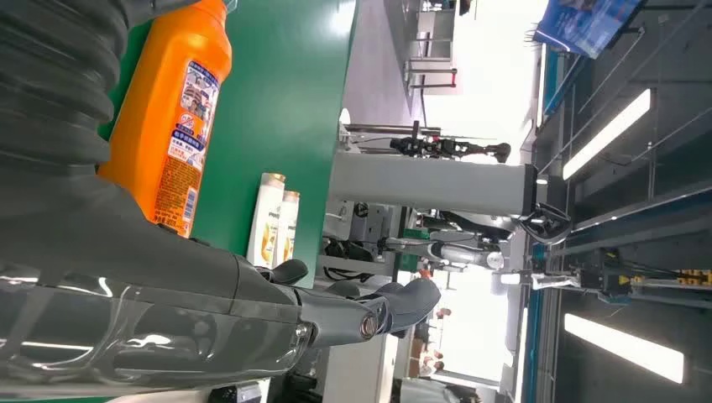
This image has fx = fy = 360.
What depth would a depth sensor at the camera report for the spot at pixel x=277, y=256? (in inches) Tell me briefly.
24.1 in, roughly.
